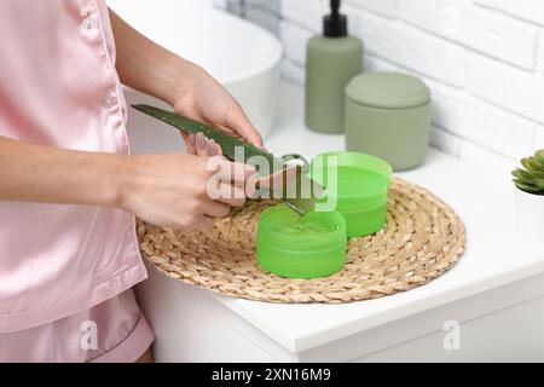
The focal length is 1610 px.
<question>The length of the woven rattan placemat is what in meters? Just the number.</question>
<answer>0.35</answer>
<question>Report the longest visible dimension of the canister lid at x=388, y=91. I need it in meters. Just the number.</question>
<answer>0.10</answer>
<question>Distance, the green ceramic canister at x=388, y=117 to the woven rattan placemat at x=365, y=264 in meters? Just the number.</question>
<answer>0.25</answer>
